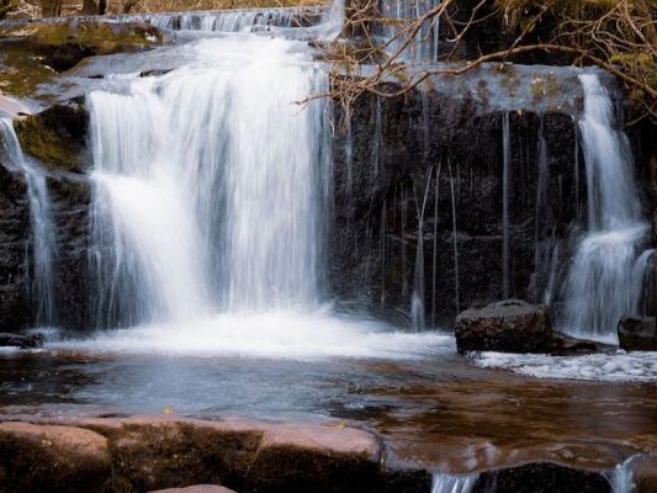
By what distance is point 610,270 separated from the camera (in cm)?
1088

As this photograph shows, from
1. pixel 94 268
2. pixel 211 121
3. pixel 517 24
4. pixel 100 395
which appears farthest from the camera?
pixel 517 24

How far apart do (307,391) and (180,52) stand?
10026 millimetres

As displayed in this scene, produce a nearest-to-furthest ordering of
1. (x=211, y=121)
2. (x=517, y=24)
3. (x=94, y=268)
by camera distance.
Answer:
(x=94, y=268) → (x=211, y=121) → (x=517, y=24)

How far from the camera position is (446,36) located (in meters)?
15.8

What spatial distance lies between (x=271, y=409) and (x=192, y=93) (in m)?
7.60

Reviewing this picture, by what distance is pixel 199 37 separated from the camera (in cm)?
1689

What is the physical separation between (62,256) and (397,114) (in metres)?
4.77

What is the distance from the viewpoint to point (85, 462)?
464 centimetres

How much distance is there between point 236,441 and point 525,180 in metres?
7.95

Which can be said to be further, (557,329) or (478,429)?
(557,329)

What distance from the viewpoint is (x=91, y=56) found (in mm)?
15653

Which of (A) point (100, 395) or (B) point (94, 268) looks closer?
(A) point (100, 395)

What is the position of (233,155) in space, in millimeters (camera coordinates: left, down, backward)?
(1316, -1256, -12212)

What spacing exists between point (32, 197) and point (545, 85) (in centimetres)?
700

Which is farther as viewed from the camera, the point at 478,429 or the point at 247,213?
the point at 247,213

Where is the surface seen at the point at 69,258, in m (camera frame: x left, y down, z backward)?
(3.03, 0.14, -10.33)

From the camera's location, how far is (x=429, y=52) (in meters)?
15.6

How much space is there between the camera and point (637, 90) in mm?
11865

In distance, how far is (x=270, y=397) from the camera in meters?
6.45

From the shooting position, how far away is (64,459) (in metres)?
4.62

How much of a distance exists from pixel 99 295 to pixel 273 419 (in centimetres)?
556

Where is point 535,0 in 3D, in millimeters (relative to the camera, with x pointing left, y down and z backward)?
(-3352, -3981, -14195)
